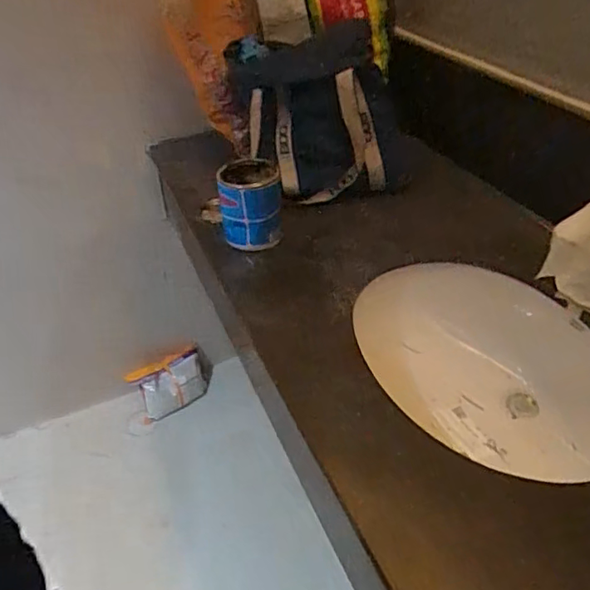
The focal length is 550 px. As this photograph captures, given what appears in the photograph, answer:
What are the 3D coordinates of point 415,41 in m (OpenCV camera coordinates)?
(0.236, -0.499, 1.080)

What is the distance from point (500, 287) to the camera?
90.3 cm

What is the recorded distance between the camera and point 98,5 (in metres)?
0.930

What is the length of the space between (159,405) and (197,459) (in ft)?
0.678

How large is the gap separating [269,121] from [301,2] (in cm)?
21.5

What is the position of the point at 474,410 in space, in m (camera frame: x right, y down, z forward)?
(0.287, 0.184, 0.879)

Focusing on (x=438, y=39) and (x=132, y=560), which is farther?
(x=132, y=560)

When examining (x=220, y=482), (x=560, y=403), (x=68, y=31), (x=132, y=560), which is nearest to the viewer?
(x=560, y=403)

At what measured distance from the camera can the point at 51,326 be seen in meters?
1.641

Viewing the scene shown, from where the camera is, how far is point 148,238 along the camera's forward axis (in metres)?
1.560

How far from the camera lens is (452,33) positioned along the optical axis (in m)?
1.075

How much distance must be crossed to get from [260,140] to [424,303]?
1.525 feet

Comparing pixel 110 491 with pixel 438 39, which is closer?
pixel 438 39

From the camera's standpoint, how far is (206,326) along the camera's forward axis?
5.798ft

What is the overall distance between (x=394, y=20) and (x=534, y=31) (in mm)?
271

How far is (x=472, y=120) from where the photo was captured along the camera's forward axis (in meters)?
1.008

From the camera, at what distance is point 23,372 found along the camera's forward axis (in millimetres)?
1642

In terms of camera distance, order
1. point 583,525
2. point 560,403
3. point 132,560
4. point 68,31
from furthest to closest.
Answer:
point 132,560 > point 68,31 > point 560,403 > point 583,525

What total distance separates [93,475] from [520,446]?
1.154 m

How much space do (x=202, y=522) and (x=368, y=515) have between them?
0.918 metres

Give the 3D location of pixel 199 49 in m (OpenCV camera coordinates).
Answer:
(-0.175, -0.447, 1.000)

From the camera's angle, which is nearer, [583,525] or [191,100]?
[583,525]

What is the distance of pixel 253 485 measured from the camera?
1.480m
